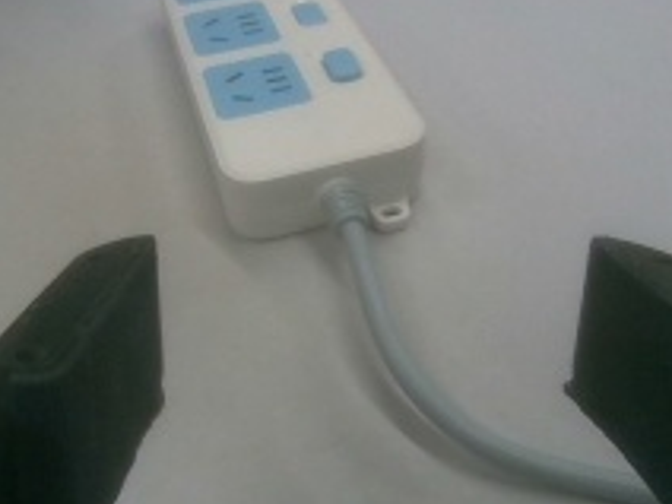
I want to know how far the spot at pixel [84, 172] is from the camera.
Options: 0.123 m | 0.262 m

0.262 m

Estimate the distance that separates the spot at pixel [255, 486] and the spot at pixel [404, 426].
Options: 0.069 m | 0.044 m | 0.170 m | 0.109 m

0.044 m

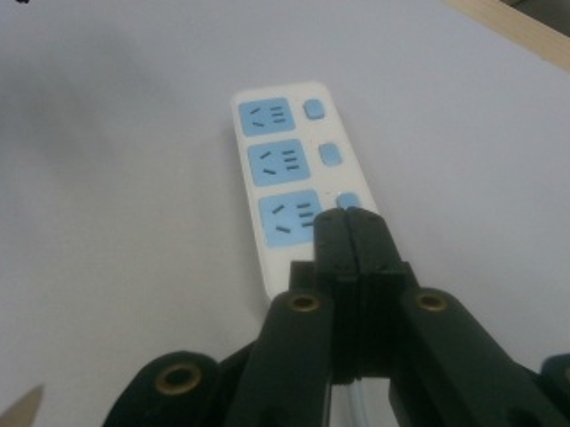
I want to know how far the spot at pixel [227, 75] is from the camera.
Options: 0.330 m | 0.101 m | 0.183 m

0.330 m

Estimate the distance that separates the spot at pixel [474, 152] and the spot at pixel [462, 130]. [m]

0.023 m

